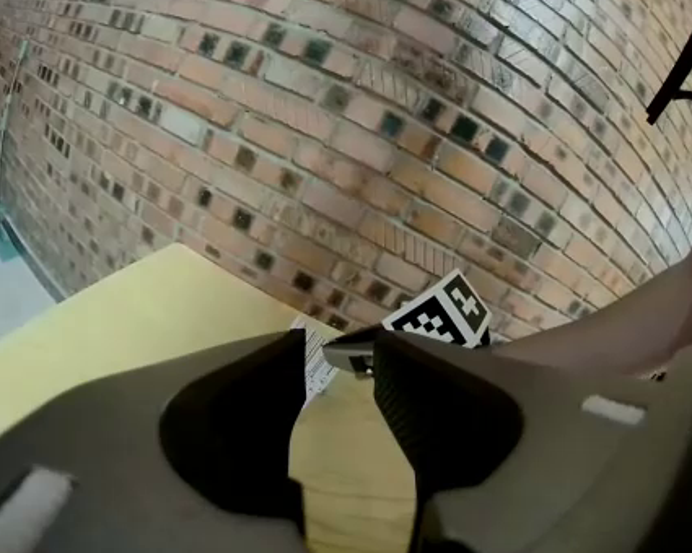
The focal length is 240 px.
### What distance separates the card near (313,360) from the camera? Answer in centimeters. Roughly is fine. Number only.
35

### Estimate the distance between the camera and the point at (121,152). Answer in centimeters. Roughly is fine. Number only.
42

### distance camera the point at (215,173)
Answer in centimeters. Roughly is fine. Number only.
43

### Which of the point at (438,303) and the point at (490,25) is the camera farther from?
point at (490,25)

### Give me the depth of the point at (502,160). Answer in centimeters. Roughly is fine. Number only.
38

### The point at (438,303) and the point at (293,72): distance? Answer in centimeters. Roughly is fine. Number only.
44

